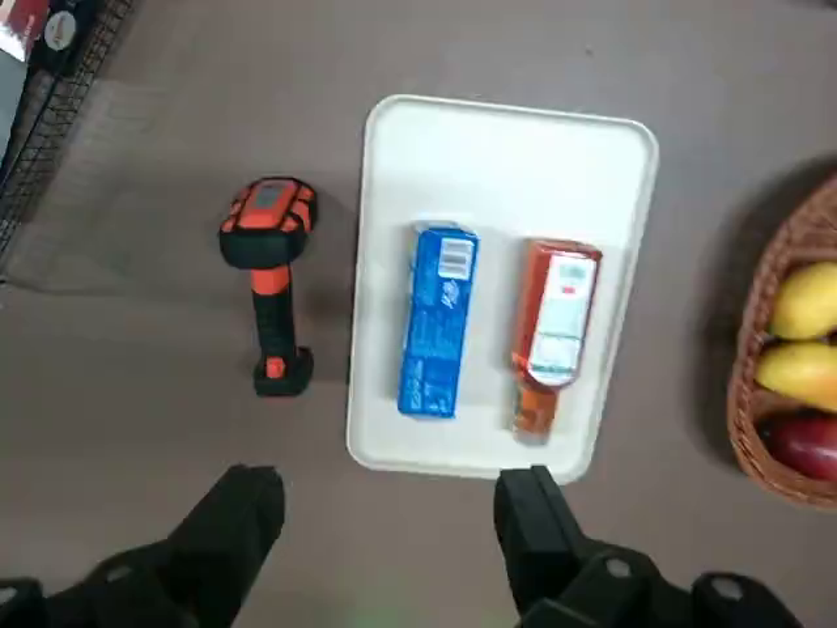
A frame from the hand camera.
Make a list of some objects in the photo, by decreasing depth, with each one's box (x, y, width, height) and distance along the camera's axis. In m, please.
1. red apple: [760, 412, 77, 71]; 0.493 m
2. white tray: [347, 96, 311, 387]; 0.469 m
3. yellow mango: [755, 341, 82, 71]; 0.463 m
4. brown wicker basket: [727, 175, 110, 333]; 0.462 m
5. red bottle: [511, 239, 92, 205]; 0.444 m
6. yellow mango: [770, 262, 67, 78]; 0.444 m
7. black wire basket: [0, 0, 135, 267]; 0.442 m
8. blue box: [398, 225, 81, 194]; 0.434 m
9. orange black power drill: [218, 177, 100, 219]; 0.402 m

